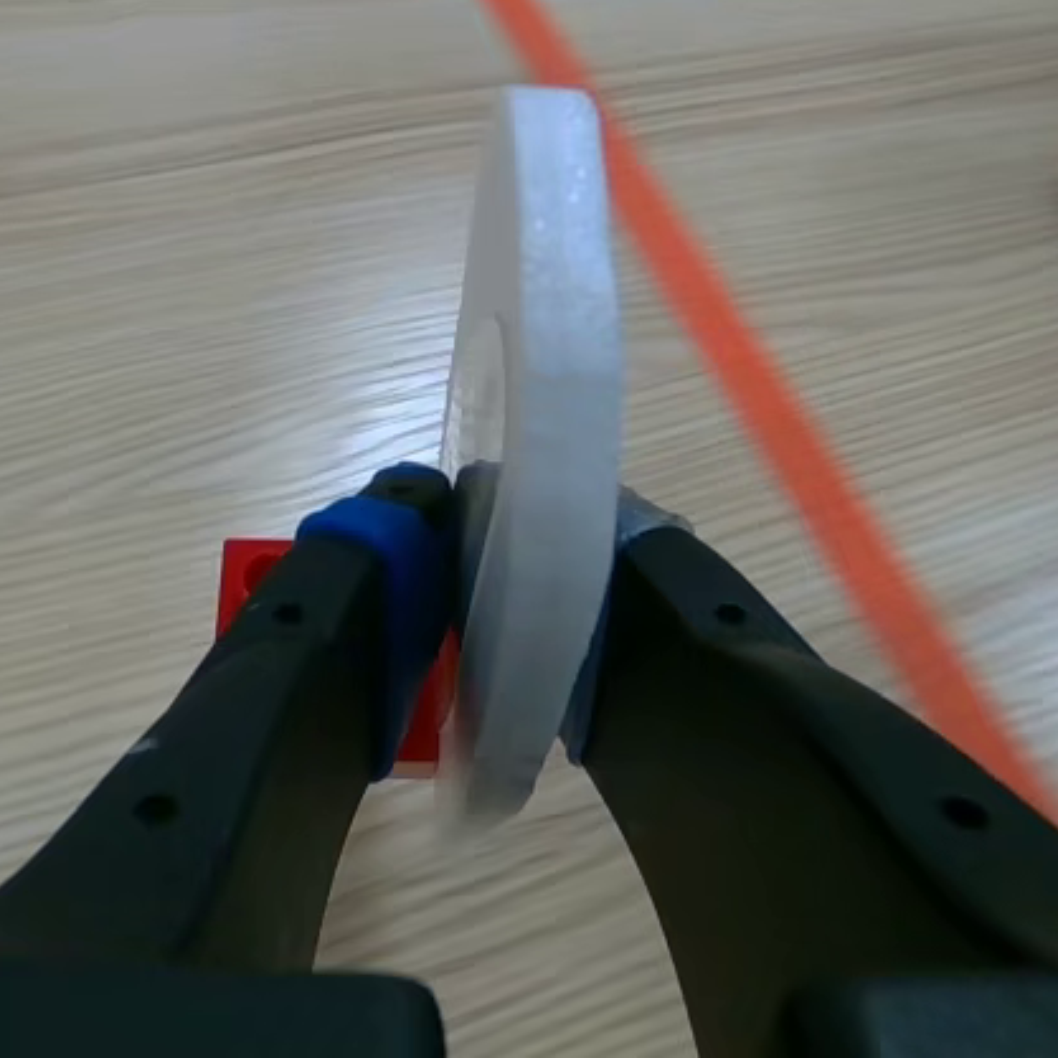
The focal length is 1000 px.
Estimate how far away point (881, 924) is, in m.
0.08
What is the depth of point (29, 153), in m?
0.28
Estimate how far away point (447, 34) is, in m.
0.33
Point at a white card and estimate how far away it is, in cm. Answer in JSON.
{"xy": [536, 399], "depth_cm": 10.7}
